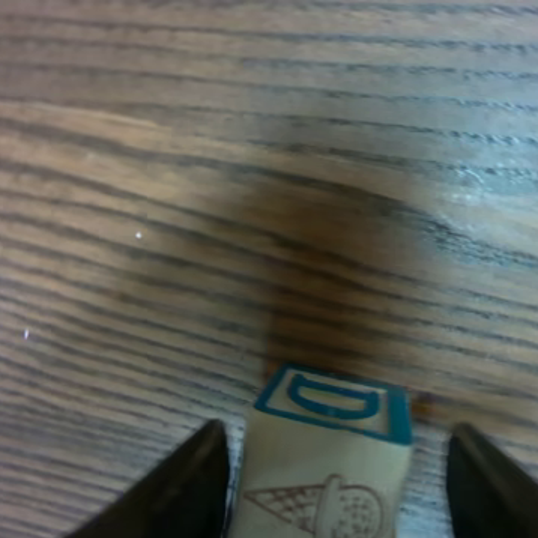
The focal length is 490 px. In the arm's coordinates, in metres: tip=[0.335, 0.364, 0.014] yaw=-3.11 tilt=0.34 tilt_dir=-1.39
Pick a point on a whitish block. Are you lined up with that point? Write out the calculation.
Whitish block: at (328, 448)
Spot straight below the gripper: (334, 447)
Error right in the picture ≈ 0.000 m
Error up in the picture ≈ 0.005 m
Picture right, in the arm's axes = (cos(yaw), sin(yaw)) = (cos(-3.11), sin(-3.11)) = (-1.000, -0.032)
Picture up, in the arm's axes = (-sin(yaw), cos(yaw)) = (0.032, -1.000)
Move = error right · picture right + error up · picture up = 0.000 · (-1.000, -0.032) + 0.005 · (0.032, -1.000) = (0.000, -0.005) m
Goal = tip + move = (0.335, 0.364) + (0.000, -0.005) = (0.335, 0.359) m
Distance to move = √(0.000² + (-0.005)²) = 0.005 m
Lined up (within 0.02 m)? 0.005 < 0.02, so yes
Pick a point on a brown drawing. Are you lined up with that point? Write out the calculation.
Brown drawing: at (334, 510)
Spot straight below the gripper: (334, 447)
Error right in the picture ≈ 0.001 m
Error up in the picture ≈ -0.005 m
Picture right, in the arm's axes = (cos(yaw), sin(yaw)) = (cos(-3.11), sin(-3.11)) = (-1.000, -0.032)
Picture up, in the arm's axes = (-sin(yaw), cos(yaw)) = (0.032, -1.000)
Move = error right · picture right + error up · picture up = 0.001 · (-1.000, -0.032) + (-0.005) · (0.032, -1.000) = (-0.001, 0.005) m
Goal = tip + move = (0.335, 0.364) + (-0.001, 0.005) = (0.334, 0.369) m
Distance to move = √((-0.001)² + 0.005²) = 0.005 m
Lined up (within 0.02 m)? 0.005 < 0.02, so yes
